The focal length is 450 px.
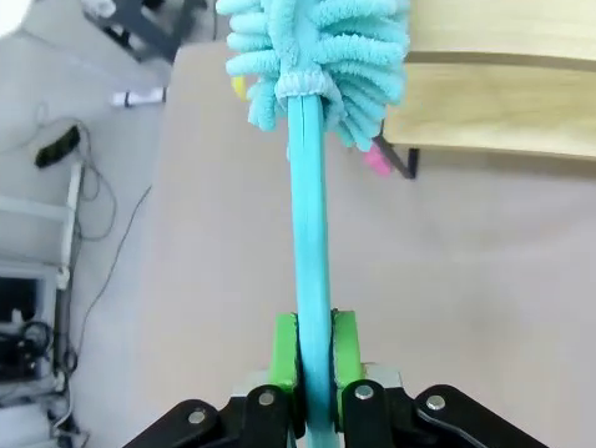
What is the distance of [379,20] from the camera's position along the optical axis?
0.407 feet

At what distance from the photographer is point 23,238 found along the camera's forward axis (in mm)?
2042

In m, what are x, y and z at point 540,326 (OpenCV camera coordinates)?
(0.278, 0.118, 0.460)

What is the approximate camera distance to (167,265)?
2.182 ft

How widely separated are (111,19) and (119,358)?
139.5cm

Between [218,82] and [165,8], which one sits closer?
[218,82]

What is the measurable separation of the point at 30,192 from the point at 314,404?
8.260 ft

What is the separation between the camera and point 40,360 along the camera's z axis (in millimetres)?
1793

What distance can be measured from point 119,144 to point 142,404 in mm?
1531

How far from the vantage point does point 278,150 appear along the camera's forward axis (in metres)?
0.610

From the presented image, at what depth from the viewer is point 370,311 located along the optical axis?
54.1cm

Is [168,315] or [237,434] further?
[168,315]

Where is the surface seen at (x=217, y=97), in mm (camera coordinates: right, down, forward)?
(-121, -189, 658)

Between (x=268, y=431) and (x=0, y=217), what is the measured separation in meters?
2.611

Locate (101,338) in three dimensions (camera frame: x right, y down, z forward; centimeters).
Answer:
(-86.8, 51.5, 184.3)

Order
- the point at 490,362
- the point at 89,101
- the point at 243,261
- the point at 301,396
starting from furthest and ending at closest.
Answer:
the point at 89,101
the point at 243,261
the point at 490,362
the point at 301,396

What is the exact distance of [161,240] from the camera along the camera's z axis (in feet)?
2.211

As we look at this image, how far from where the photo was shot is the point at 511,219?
485 mm

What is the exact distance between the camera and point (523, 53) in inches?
7.16

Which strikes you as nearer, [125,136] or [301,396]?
[301,396]

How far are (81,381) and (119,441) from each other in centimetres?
33.8

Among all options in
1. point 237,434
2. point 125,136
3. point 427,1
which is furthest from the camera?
point 125,136

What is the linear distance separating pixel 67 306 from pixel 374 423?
7.212ft
